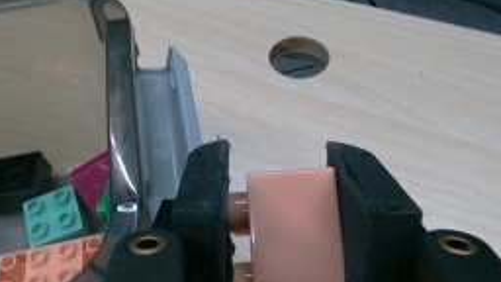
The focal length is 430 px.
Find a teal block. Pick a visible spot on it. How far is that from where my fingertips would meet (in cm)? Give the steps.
Where the fingertips would meet: pixel (275, 173), depth ≈ 11.2 cm
Teal block: pixel (53, 212), depth ≈ 25.3 cm
Ahead = object depth - fingertip depth = 25.3 - 11.2 = 14.1 cm
Right of the fingertips ≈ -12.1 cm
Down from the fingertips ≈ 3.2 cm
Distance = √(ahead² + right² + down²) = √(14.1² + (-12.1)² + 3.2²) = 18.9 cm
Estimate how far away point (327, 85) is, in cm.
33.2
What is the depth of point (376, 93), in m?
0.325
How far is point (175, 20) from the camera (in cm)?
38.7
